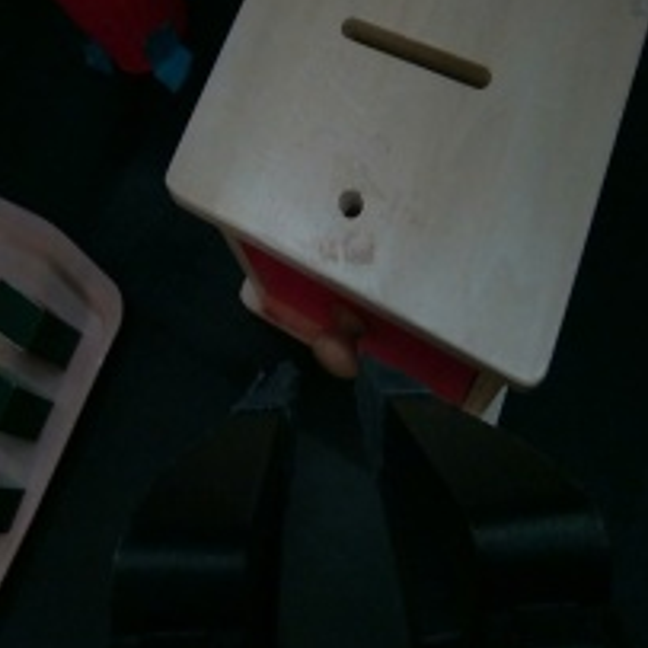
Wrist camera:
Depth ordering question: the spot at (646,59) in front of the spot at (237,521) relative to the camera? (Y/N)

N

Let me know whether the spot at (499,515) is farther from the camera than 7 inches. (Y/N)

N

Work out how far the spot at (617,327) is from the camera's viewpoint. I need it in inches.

10.7

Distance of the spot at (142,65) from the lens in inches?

14.4

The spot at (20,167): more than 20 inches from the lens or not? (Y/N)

N

